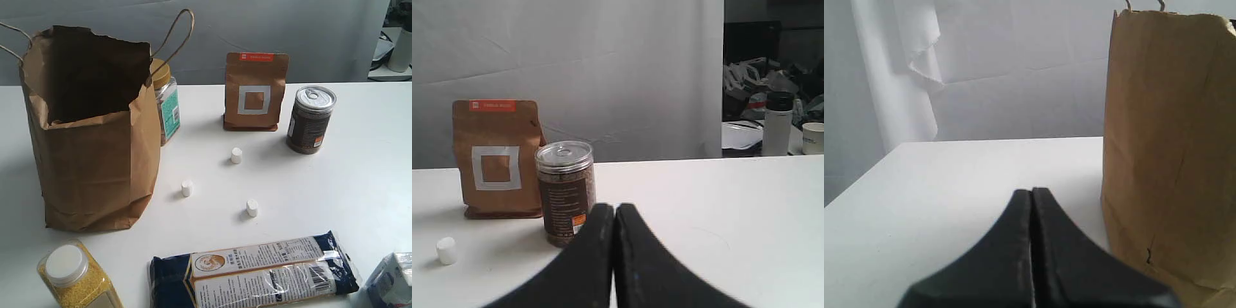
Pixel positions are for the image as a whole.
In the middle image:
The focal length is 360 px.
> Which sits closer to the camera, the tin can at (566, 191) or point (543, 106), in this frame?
the tin can at (566, 191)
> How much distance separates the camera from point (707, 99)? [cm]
91.4 cm
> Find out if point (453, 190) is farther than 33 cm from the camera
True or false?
true
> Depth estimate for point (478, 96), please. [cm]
92.5 cm
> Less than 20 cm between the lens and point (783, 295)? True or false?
false
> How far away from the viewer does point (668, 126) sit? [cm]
95.1 cm
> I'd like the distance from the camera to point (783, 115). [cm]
104.8 cm
